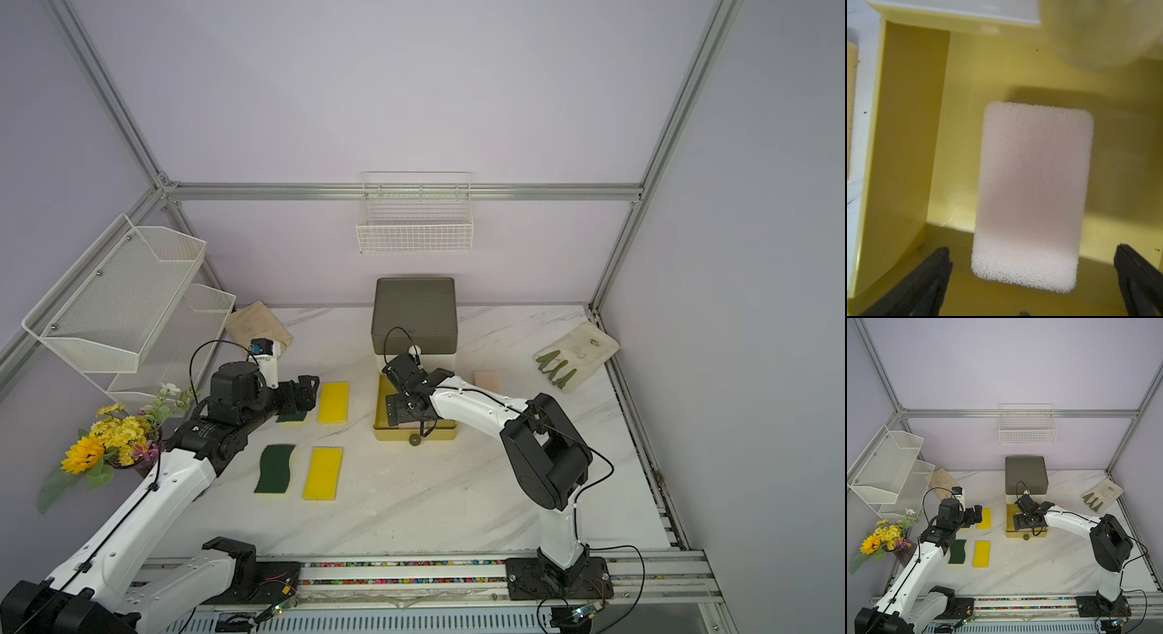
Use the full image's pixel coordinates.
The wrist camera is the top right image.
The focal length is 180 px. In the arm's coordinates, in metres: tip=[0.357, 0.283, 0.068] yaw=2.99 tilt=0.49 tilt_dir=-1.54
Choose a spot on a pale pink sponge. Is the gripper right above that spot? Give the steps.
Pale pink sponge: at (1032, 191)
Going straight down, the gripper lands at: (1035, 238)
Offset right in the image ≈ -0.001 m
Offset up in the image ≈ 0.028 m
Image right, in the arm's axes = (cos(yaw), sin(yaw)) = (cos(2.99), sin(2.99)) = (-0.989, 0.151)
Image up, in the arm's axes = (-sin(yaw), cos(yaw)) = (-0.151, -0.989)
Move = offset right × image right + offset up × image up = -0.001 × (-0.989, 0.151) + 0.028 × (-0.151, -0.989) = (-0.003, -0.028) m
New position = tip + move = (0.357, 0.283) + (-0.003, -0.028) = (0.354, 0.255) m
Distance to move = √((-0.003)² + (-0.028)²) = 0.028 m
Lined up (within 0.02 m)? 0.028 ≥ 0.02, so no
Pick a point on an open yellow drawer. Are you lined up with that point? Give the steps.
Open yellow drawer: at (904, 136)
Going straight down, the gripper lands at: (1035, 238)
Offset right in the image ≈ -0.082 m
Offset up in the image ≈ 0.060 m
Image right, in the arm's axes = (cos(yaw), sin(yaw)) = (cos(2.99), sin(2.99)) = (-0.989, 0.151)
Image up, in the arm's axes = (-sin(yaw), cos(yaw)) = (-0.151, -0.989)
Move = offset right × image right + offset up × image up = -0.082 × (-0.989, 0.151) + 0.060 × (-0.151, -0.989) = (0.072, -0.072) m
New position = tip + move = (0.357, 0.283) + (0.072, -0.072) = (0.429, 0.211) m
Distance to move = √(0.072² + (-0.072)²) = 0.102 m
Lined up (within 0.02 m)? 0.102 ≥ 0.02, so no
